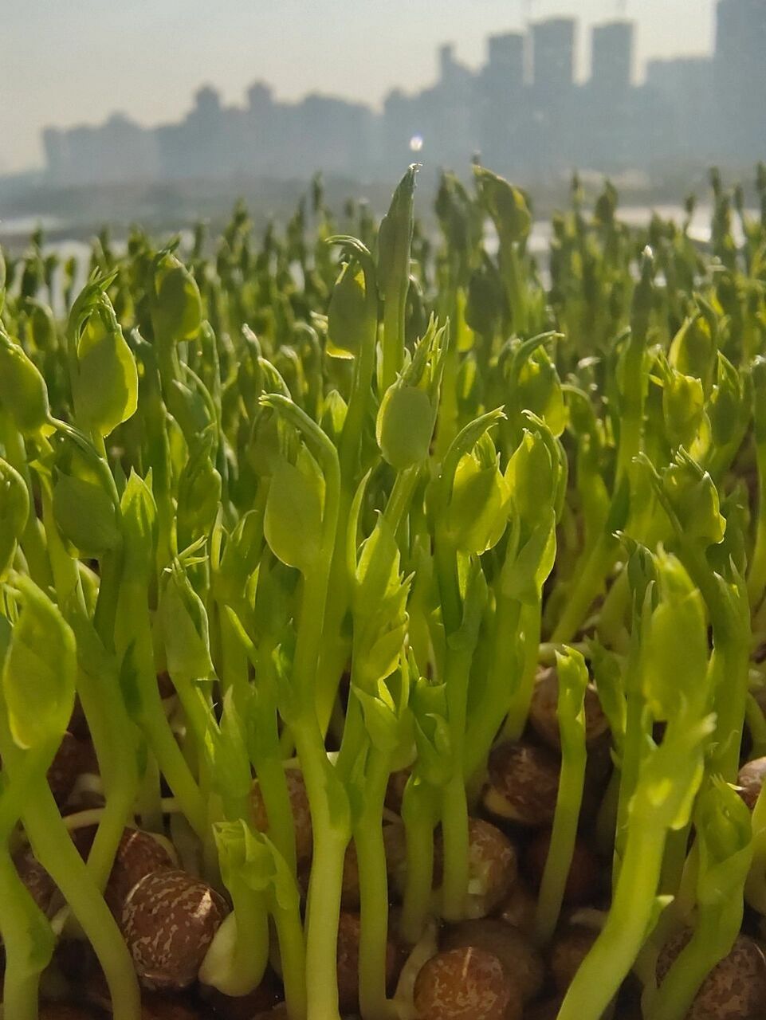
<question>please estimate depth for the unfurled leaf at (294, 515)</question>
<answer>8.9 centimeters</answer>
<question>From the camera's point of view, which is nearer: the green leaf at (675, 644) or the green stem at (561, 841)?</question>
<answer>The green leaf</answer>
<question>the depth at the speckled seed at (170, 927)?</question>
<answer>9.7 centimeters</answer>
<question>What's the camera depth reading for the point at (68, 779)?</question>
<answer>11.5 centimeters</answer>
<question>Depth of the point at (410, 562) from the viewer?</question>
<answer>10.5 centimeters</answer>
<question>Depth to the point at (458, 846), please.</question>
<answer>10.1 centimeters</answer>
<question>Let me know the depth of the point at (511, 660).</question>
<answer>10.2 centimeters</answer>
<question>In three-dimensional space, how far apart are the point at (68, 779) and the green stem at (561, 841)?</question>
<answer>3.9 centimeters</answer>
